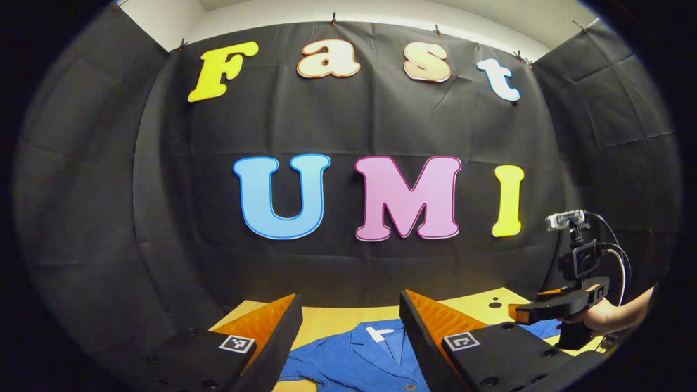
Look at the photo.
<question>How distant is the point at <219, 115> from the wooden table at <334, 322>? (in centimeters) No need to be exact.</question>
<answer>Roughly 93 cm</answer>
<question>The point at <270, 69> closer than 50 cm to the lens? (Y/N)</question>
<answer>N</answer>
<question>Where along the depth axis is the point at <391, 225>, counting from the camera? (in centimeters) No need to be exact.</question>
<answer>Roughly 72 cm</answer>
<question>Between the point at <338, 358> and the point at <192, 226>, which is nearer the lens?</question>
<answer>The point at <338, 358></answer>
